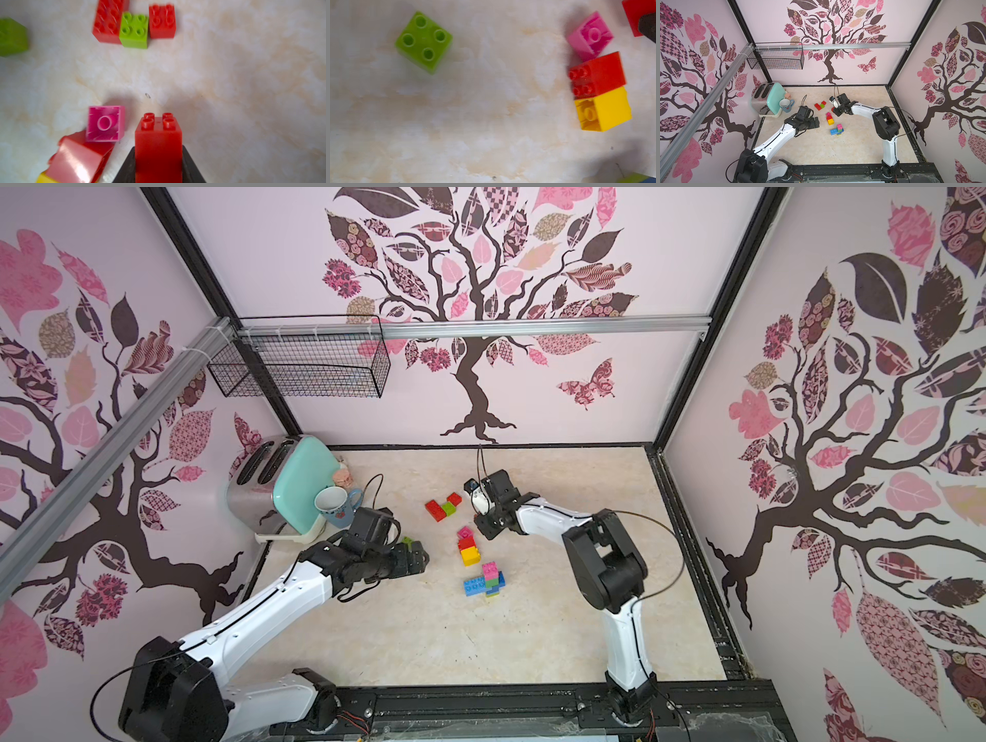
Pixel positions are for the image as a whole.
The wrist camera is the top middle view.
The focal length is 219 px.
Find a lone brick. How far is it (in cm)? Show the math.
Position in the image: (424, 42)
Edges: (411, 61), (437, 24)
Size in the image = √((437 − 411)² + (61 − 24)²) = 45 px
True size ≈ 3.3 cm
Distance = focal length × true size ÷ size in the image = 219 × 3.3 ÷ 45 = 16.1 cm
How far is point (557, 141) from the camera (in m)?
0.225
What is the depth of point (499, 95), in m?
0.205
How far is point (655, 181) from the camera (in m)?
0.229
